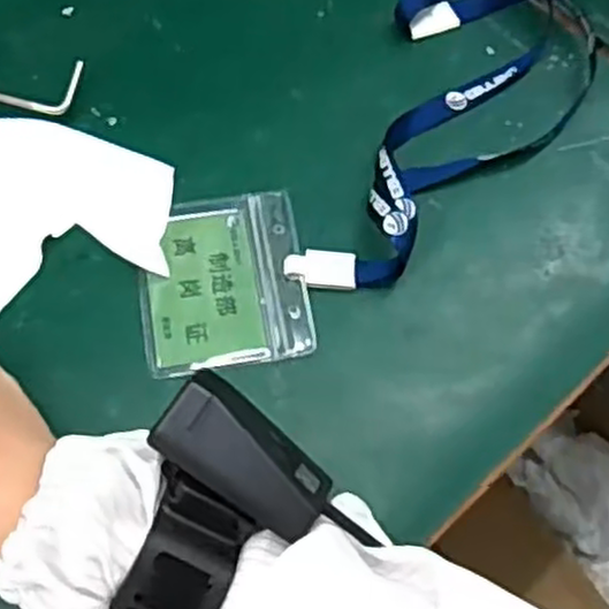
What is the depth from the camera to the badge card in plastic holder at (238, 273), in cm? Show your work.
Edge pixels: (141, 319), (309, 293)
True span parallel to the image plane ≈ 9.0 cm
Span in the image = √((309 − 141)² + (319 − 293)²) = 170 px
Focal length ≈ 820 px
Depth = focal length × true span / span in the image = 820 × 9.0 / 170 = 43.4 cm
